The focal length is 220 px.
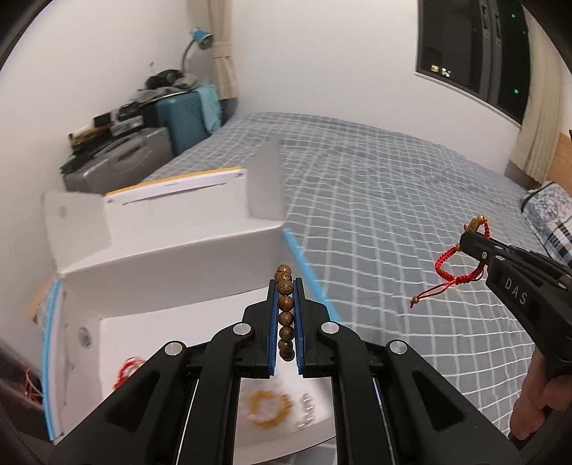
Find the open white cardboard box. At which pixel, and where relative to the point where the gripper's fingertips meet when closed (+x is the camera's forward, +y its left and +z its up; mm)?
(171, 260), offset (117, 140, 3)

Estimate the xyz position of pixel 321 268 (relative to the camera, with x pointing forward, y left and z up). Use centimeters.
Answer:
(38.5, -6.5, -5.8)

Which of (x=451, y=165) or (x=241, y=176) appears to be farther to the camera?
(x=451, y=165)

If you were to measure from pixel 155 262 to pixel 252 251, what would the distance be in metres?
0.129

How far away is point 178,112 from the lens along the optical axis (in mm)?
764

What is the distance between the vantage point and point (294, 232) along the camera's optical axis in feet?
1.519

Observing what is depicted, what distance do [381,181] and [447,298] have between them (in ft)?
1.594

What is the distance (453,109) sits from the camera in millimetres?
770

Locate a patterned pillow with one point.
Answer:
[551,214]

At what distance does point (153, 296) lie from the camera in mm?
272

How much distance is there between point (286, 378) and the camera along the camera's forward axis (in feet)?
0.789

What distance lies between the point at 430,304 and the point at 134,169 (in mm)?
947

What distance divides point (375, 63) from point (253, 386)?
1285 millimetres

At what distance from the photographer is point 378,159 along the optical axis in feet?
2.691

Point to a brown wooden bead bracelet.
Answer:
[285,307]

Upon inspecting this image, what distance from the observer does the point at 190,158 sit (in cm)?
75.4

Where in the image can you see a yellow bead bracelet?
(268, 411)

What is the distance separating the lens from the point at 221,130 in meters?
0.965

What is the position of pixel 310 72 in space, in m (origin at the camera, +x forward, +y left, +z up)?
(0.906, -0.132, 0.844)

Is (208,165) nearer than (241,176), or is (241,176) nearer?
(241,176)
